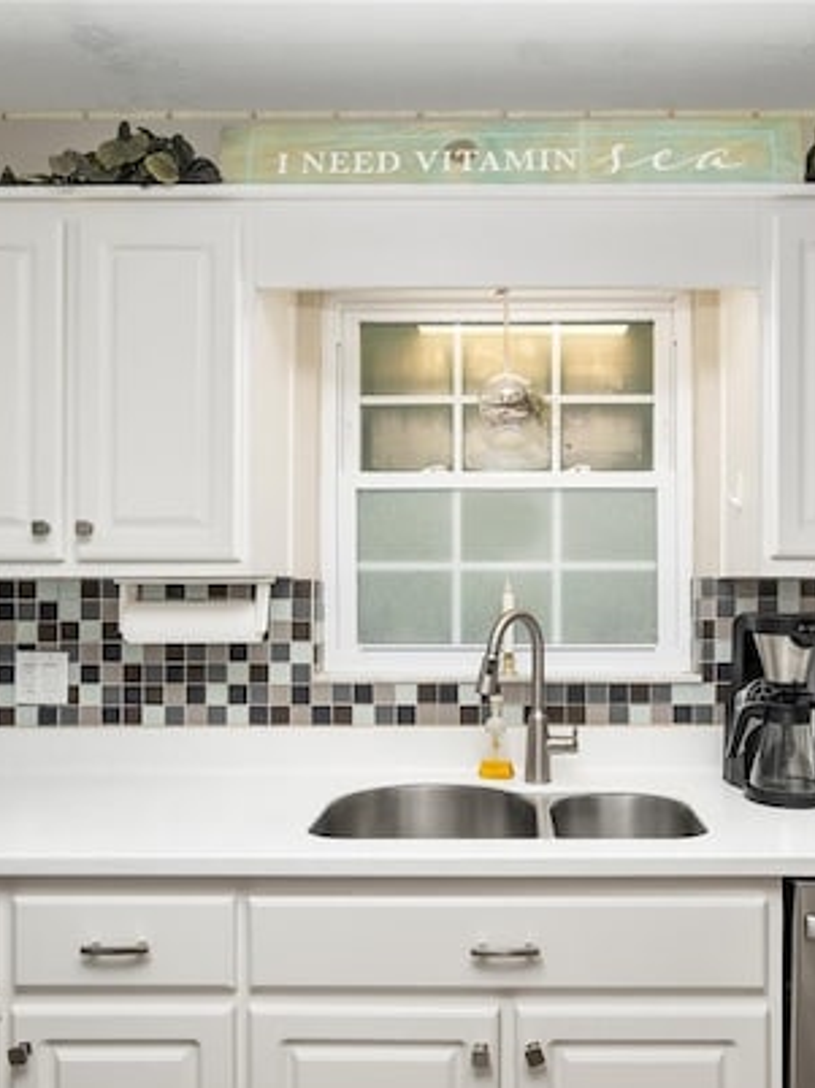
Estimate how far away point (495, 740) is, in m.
2.293
